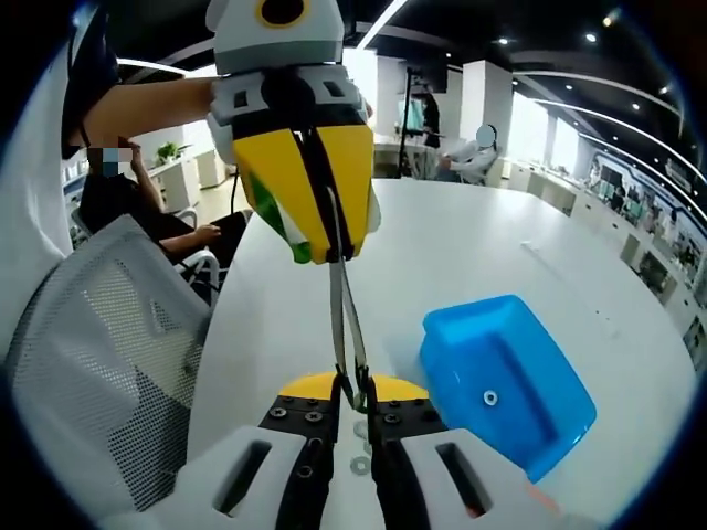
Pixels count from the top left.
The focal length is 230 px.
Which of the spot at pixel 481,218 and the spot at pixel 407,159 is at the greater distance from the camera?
The spot at pixel 407,159.
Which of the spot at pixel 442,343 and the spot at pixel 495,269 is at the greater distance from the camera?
The spot at pixel 495,269.
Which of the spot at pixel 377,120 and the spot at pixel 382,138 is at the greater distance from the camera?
The spot at pixel 377,120.
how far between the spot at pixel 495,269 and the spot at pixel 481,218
0.24 m.
